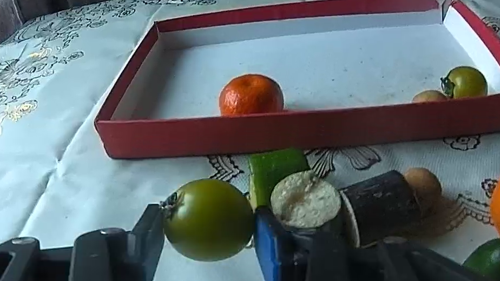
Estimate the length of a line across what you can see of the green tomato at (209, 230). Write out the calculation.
Physical span: about 3.1 cm
Edge pixels: (209, 178), (209, 261)
Span in the image = 261 - 178 = 83 px
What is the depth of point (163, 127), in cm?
26.2
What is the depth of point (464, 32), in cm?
32.7
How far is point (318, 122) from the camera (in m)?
0.24
